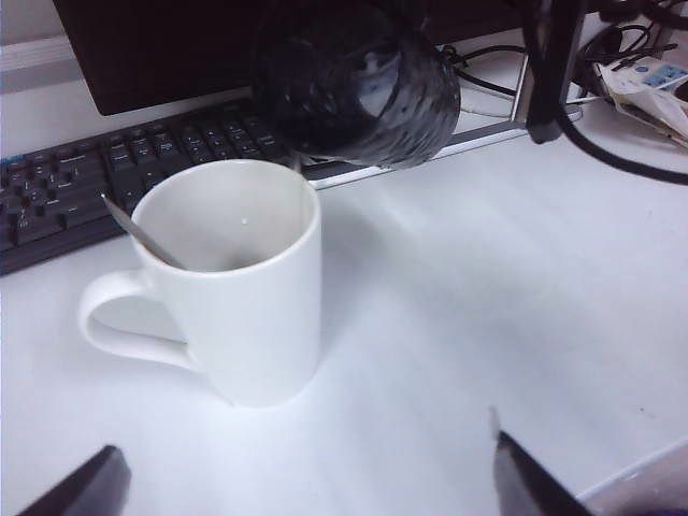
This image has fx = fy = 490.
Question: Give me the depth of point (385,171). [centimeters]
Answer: Roughly 44.8 cm.

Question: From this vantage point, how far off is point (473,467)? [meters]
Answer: Point (473,467) sits about 0.264 m away.

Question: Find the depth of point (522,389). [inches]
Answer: The camera is 11.6 in from point (522,389).

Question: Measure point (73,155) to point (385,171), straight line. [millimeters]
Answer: Straight line: 276 mm.

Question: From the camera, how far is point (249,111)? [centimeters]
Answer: 47.7 cm from the camera.

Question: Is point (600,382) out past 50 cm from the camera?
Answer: no

